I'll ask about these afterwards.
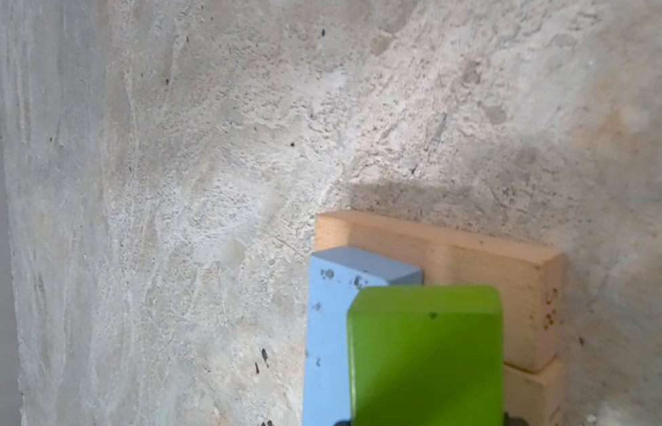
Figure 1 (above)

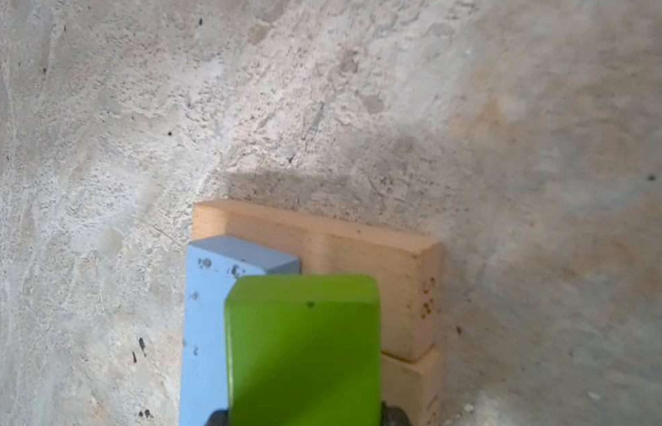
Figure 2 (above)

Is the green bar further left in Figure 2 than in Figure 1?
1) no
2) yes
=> 2
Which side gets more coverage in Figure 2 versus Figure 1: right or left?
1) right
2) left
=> 1
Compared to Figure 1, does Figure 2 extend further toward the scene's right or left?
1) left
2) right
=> 2
